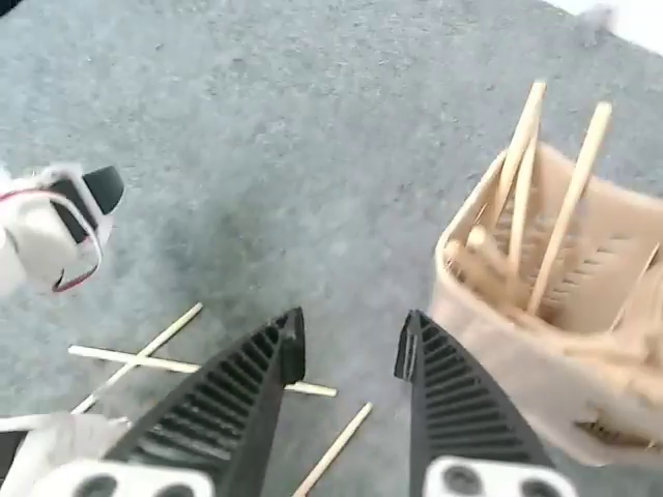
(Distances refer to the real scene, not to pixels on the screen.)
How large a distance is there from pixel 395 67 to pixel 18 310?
38.2cm

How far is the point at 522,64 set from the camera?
0.410m

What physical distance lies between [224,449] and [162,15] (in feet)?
1.735

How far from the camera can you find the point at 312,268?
1.184ft

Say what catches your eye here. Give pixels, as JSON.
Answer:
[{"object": "basket", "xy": [518, 353]}, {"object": "standing chopsticks", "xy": [571, 201]}]

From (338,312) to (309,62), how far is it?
9.65 inches

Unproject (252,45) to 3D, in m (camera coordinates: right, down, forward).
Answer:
(-0.074, -0.196, 0.467)

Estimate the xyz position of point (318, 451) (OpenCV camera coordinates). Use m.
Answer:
(-0.006, 0.137, 0.310)

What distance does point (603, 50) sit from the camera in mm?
406

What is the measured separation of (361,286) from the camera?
1.148 ft

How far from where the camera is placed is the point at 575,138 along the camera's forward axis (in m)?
0.373

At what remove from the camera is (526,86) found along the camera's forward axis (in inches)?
15.74

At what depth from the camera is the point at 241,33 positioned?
0.475m

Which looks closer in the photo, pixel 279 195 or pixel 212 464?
pixel 212 464

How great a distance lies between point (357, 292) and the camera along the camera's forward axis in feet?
1.144

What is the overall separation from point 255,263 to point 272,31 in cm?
24.8

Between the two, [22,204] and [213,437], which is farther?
[22,204]

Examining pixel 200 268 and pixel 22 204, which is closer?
pixel 22 204
